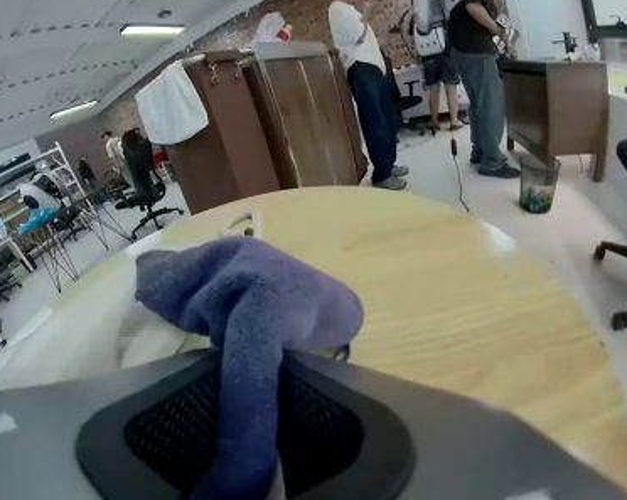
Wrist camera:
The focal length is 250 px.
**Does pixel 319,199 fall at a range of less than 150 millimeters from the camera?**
no

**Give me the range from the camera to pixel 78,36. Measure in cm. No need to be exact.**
175 centimeters

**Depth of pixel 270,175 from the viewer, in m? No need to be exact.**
0.96 meters

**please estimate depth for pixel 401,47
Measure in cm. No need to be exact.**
283 centimeters

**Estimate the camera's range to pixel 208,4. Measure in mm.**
2736 millimeters

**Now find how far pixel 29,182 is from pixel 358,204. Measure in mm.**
2745 millimeters

